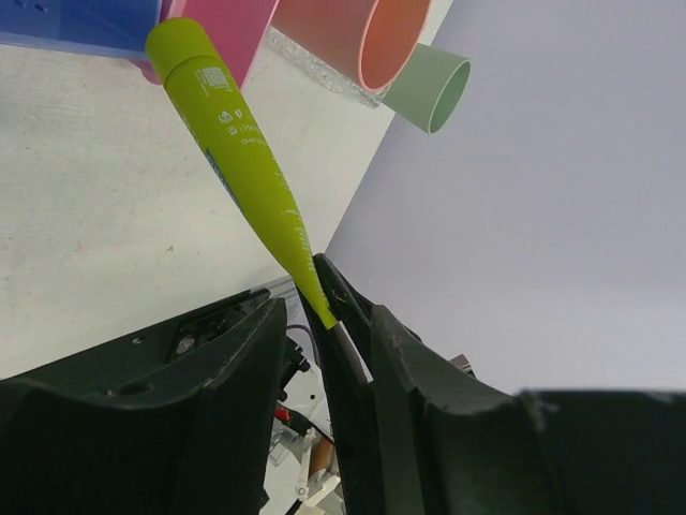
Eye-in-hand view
Find the distance between the spot at pixel [547, 124] and the camera.
about 26.0in
From where this photo was taken, how far away is the deep-blue plastic bin seen at [75, 26]?
about 7.4in
From where this photo was taken, how far away is the spot at pixel [263, 87]?
about 15.9in
Please tell me the depth of the spot at pixel [595, 54] as seen from the camera.
about 24.4in
Range to the spot at pixel [345, 249]?
about 33.4in
What's the camera depth reading for the spot at pixel [190, 194]?
about 15.9in
Guess how far the spot at pixel [557, 291] is from the lens.
about 27.5in
